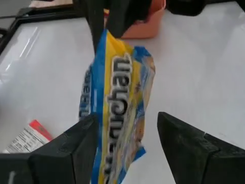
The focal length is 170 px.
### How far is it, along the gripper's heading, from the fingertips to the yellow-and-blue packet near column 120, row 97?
0.005 metres

